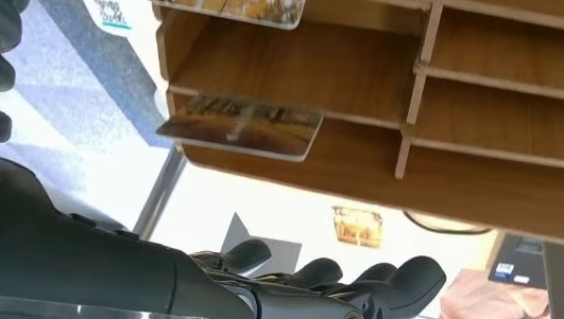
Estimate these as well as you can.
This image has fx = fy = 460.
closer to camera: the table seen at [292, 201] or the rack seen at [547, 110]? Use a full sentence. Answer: In this photo, of the table seen at [292, 201] and the rack seen at [547, 110], the one closer to the camera is the rack.
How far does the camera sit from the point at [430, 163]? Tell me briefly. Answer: The depth of the point at [430, 163] is 7.7 inches.
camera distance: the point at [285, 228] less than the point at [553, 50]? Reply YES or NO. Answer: NO
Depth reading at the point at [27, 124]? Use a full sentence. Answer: The camera sees the point at [27, 124] at a depth of 91.2 inches.
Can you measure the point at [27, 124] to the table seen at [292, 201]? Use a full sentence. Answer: The actual distance between the point at [27, 124] and the table seen at [292, 201] is close to 86.2 inches.
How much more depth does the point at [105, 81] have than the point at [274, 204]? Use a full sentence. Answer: The point at [105, 81] is farther from the camera than the point at [274, 204] by 48.7 inches.
